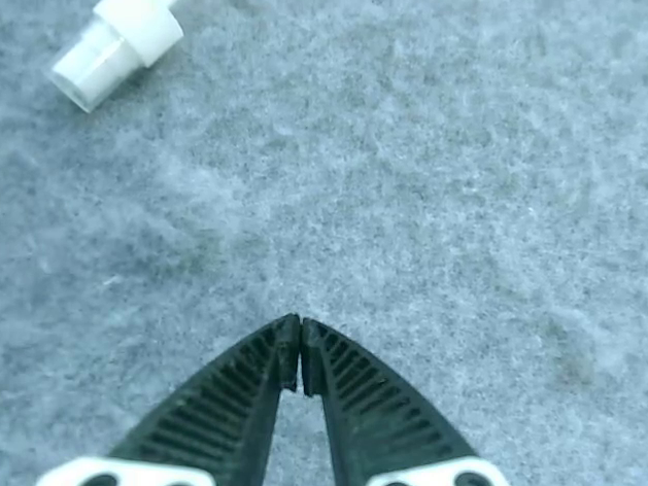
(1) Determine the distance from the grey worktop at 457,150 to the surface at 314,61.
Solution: 59 millimeters
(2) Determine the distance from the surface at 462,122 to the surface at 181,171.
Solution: 97 millimeters
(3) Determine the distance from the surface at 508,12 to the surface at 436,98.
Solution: 45 millimeters
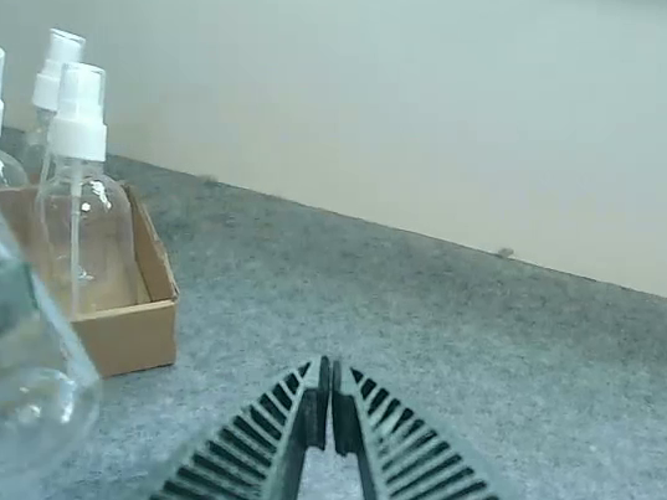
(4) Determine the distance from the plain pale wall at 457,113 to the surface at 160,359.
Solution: 275 millimeters
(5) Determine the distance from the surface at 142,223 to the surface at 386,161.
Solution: 197 millimeters
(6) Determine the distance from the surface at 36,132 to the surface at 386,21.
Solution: 245 millimeters
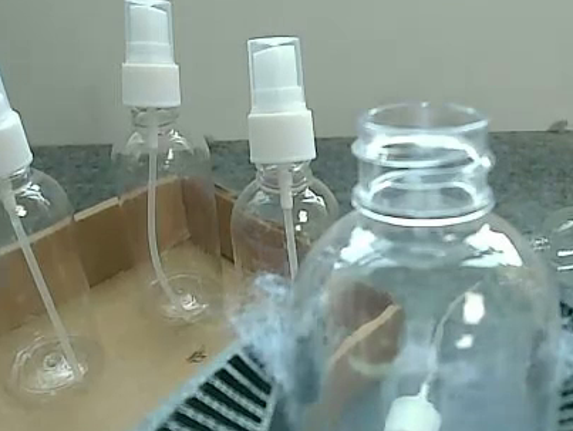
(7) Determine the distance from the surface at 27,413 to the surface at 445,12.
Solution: 339 millimeters
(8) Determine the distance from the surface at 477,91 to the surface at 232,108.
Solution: 176 millimeters
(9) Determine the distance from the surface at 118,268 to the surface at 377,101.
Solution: 214 millimeters
